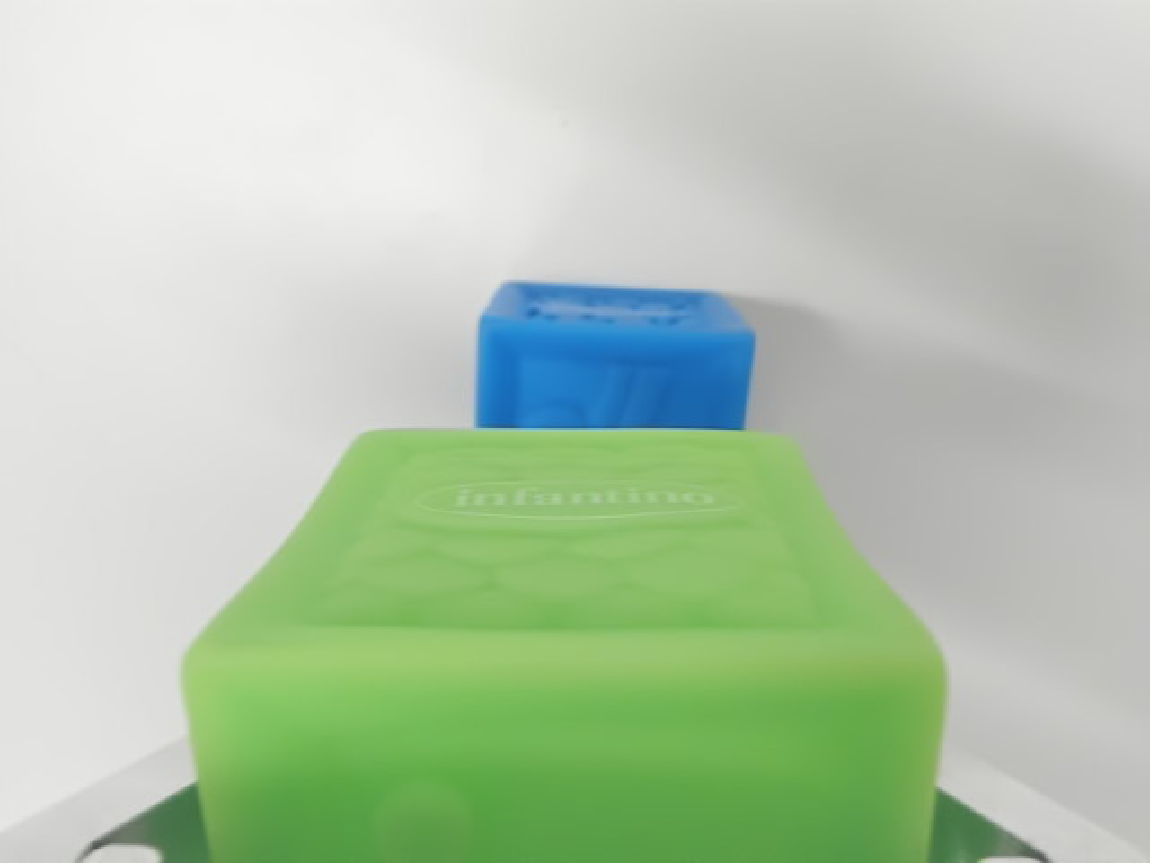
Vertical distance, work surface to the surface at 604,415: 47 mm
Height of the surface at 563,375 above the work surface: 48 mm
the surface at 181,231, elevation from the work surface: 0 mm
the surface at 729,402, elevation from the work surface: 49 mm
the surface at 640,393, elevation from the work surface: 47 mm
